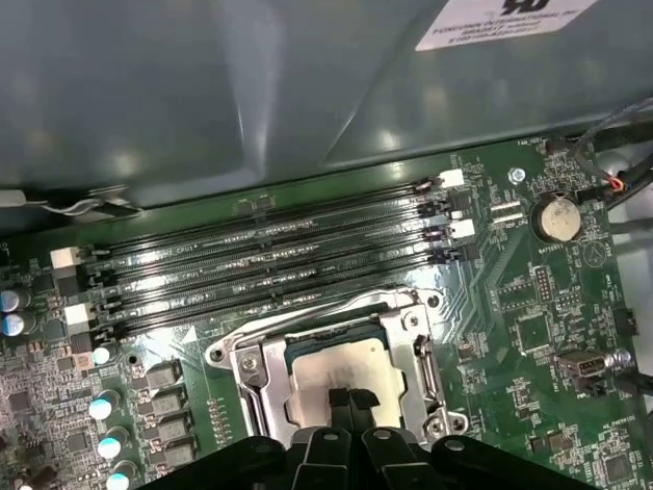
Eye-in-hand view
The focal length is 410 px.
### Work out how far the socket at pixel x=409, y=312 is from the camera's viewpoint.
6.9 in

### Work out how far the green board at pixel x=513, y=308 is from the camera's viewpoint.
7.4 in

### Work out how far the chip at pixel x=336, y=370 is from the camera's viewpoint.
6.5 in

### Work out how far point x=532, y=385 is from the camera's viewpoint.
7.4 in

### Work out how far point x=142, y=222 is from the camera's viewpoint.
6.3 in

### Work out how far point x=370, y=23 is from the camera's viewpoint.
2.5 in

